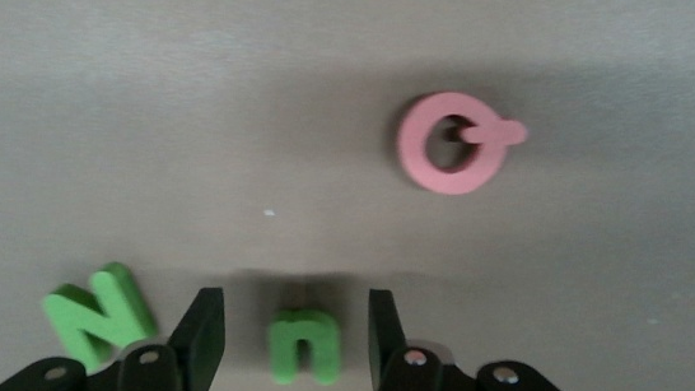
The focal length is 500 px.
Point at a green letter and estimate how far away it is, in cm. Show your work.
Location: (112, 316)
Opposite edges: (60, 337), (139, 293)
Apparent size = √((139 - 60)² + (337 - 293)²) = 90 px
True size ≈ 3.2 cm
Depth = focal length · true size / apparent size = 500 · 3.2 / 90 = 17.8 cm
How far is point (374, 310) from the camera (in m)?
0.14
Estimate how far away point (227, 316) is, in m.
0.18
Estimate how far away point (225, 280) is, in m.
0.17
